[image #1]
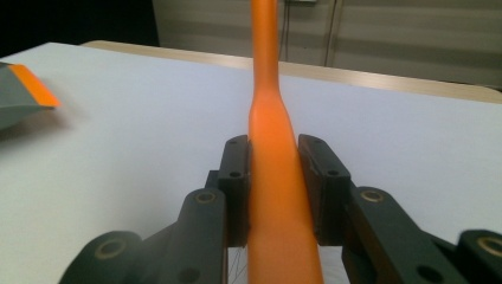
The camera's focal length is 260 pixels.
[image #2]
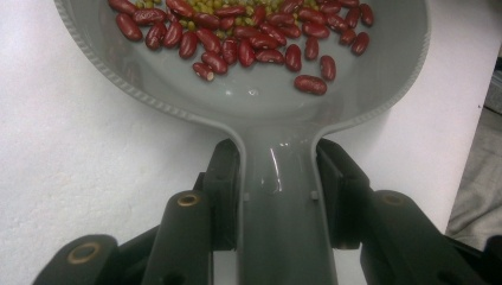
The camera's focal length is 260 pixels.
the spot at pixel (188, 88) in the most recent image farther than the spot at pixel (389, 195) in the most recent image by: 4.2 centimetres
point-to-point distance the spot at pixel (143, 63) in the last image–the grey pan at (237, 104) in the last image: 4.4 centimetres
